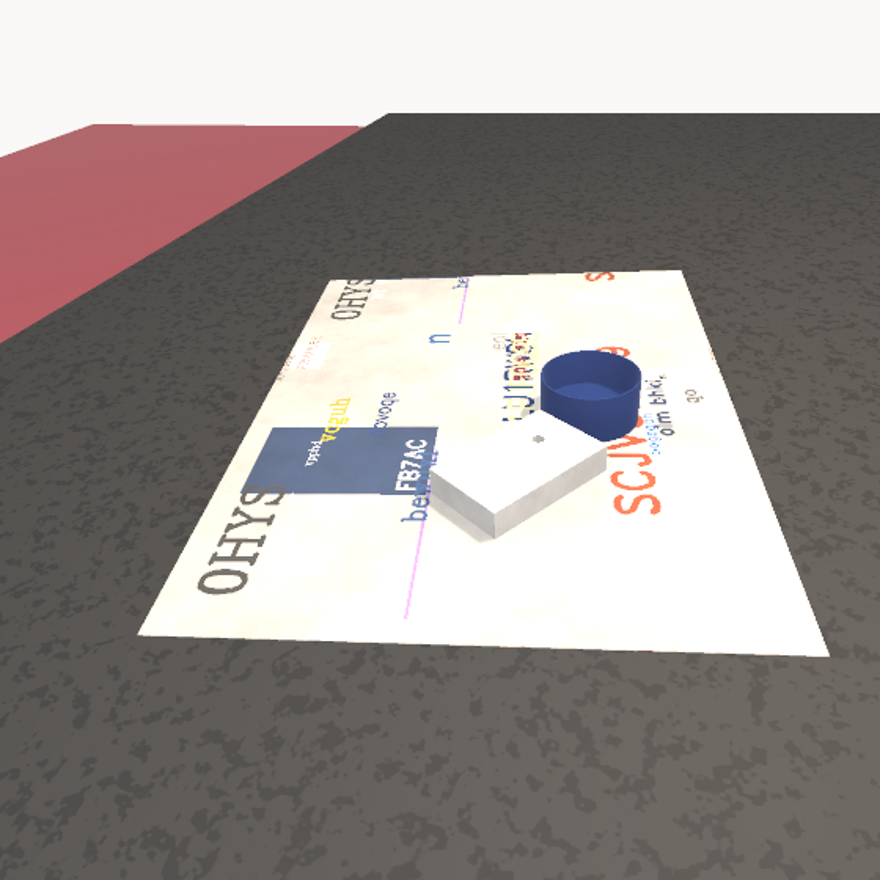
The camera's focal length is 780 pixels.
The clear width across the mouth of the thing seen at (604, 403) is 64 mm.
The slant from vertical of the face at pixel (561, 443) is 90 deg.
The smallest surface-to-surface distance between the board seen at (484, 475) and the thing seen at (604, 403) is 6 mm.
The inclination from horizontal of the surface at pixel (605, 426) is 90 deg.
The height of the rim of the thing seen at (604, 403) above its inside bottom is 26 mm.
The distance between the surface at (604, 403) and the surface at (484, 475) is 96 mm.
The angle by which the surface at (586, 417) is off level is 90 deg.
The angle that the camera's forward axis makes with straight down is 56 deg.
